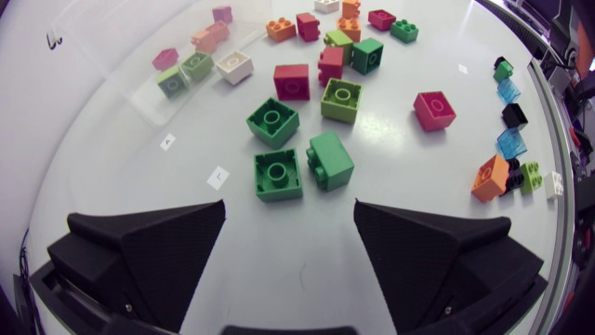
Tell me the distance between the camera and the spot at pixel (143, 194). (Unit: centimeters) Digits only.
17.8
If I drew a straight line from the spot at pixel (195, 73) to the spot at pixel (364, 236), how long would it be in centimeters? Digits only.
23.4
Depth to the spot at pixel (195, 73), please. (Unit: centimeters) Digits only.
21.8
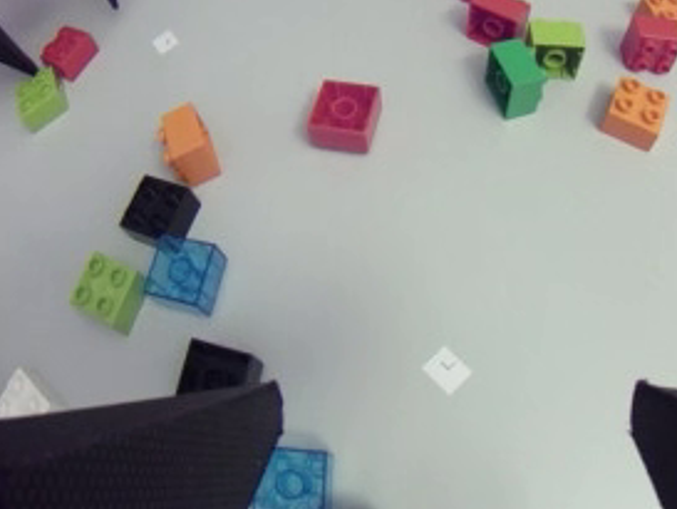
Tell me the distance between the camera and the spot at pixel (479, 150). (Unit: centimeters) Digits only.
29.3
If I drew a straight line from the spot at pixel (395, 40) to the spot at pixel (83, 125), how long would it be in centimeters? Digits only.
21.1
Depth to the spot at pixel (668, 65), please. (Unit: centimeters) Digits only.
28.7
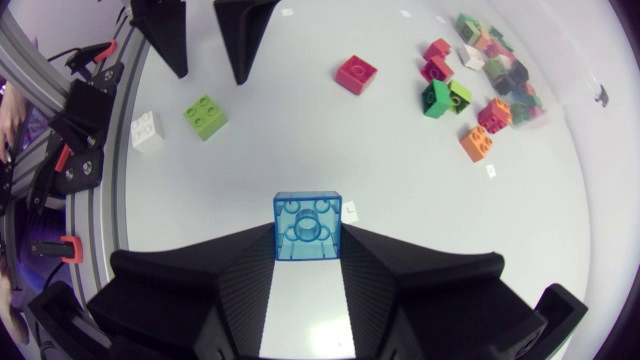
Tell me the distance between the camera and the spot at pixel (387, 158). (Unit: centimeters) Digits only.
21.2
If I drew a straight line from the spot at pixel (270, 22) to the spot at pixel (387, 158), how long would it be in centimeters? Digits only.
23.7
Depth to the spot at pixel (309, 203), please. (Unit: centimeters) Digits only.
9.9
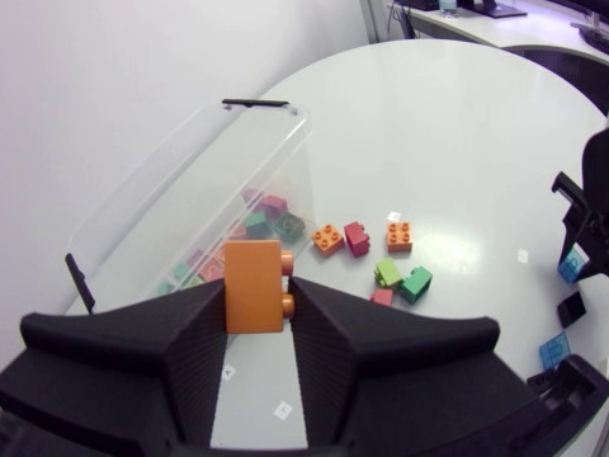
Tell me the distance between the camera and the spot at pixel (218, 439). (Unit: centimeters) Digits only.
25.6
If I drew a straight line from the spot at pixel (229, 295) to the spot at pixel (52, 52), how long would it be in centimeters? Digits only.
53.8
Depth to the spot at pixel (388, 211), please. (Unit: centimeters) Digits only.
39.4
